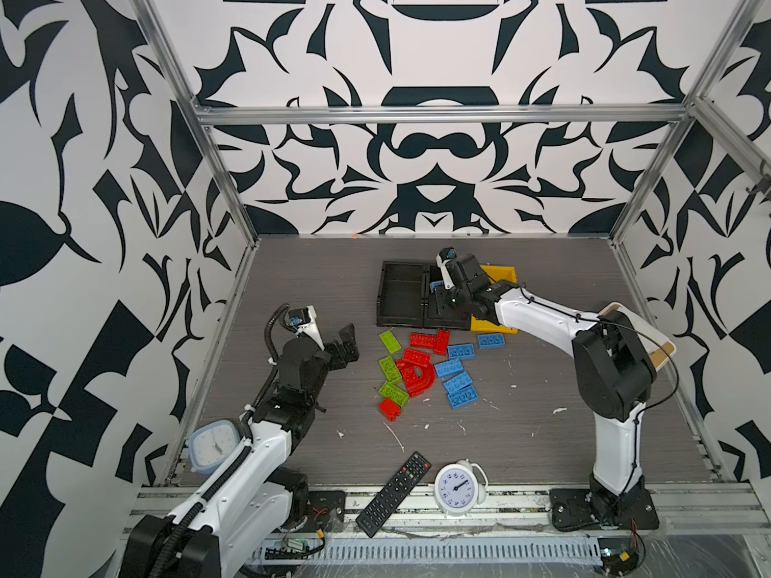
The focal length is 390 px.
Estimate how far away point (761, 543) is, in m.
0.728
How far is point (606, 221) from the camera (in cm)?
126.1
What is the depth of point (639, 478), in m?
0.656
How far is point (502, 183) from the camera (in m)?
1.135
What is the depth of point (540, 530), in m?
0.736
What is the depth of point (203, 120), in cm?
95.4
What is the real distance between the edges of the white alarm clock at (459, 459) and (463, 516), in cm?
9.9
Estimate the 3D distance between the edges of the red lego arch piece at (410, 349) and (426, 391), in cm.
10.5
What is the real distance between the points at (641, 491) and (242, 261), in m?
1.188
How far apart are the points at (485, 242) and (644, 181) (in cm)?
48.8
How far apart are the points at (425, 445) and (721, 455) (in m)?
0.668
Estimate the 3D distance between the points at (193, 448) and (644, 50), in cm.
129.6
